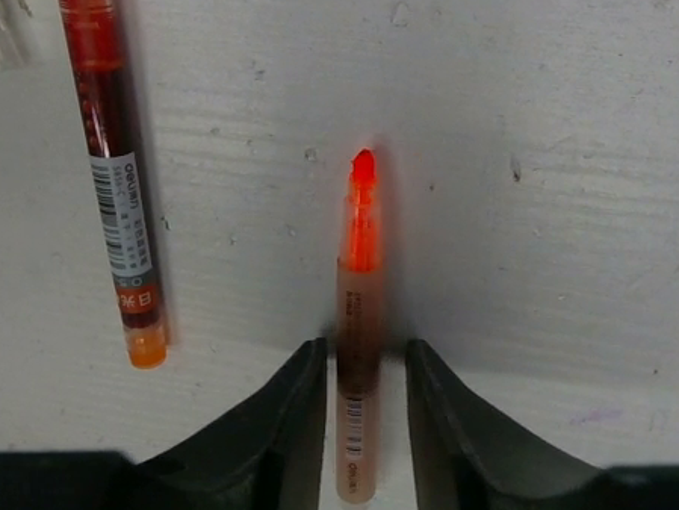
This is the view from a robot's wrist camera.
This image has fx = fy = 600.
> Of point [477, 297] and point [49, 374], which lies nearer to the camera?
point [477, 297]
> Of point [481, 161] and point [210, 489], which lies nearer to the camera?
point [210, 489]
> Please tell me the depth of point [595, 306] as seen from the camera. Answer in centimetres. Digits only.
13.6
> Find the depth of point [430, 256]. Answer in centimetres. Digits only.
13.6
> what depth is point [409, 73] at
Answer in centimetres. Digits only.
11.6
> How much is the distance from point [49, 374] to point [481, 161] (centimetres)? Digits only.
13.4
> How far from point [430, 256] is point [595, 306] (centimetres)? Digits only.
4.0
